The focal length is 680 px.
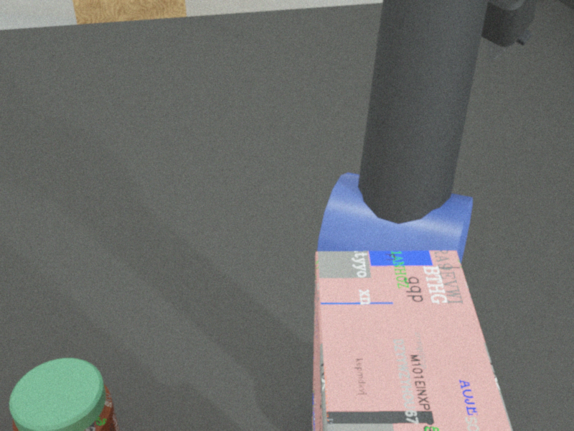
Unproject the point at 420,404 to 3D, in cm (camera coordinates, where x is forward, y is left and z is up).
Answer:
(20.1, -4.0, -5.6)

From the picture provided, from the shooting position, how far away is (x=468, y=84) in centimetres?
34.9

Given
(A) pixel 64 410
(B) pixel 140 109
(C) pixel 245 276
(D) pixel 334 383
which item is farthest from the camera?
(B) pixel 140 109

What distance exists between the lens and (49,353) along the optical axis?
23.01 inches

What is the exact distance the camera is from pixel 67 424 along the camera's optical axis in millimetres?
410

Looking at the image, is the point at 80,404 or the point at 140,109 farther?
the point at 140,109

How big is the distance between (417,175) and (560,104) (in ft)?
2.219

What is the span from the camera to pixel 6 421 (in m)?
0.528

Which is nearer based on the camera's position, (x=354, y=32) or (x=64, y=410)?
(x=64, y=410)

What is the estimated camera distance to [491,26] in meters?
0.566

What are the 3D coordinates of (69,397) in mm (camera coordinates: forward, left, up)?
(424, 136, -113)

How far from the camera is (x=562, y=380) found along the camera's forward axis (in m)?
0.554

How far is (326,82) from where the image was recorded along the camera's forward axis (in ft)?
3.301

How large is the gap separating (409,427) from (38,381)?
311 millimetres

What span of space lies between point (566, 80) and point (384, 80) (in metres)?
0.757

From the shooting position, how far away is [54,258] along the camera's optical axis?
687 millimetres

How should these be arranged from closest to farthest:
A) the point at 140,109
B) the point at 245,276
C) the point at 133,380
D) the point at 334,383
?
the point at 334,383 < the point at 133,380 < the point at 245,276 < the point at 140,109

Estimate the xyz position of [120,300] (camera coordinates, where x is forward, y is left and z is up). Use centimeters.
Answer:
(63.6, 15.5, -7.9)

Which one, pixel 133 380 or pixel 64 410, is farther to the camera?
pixel 133 380

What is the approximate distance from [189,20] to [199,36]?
83mm

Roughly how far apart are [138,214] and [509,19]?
0.425 meters

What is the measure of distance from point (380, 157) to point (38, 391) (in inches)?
10.18

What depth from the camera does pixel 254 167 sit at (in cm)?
82.1
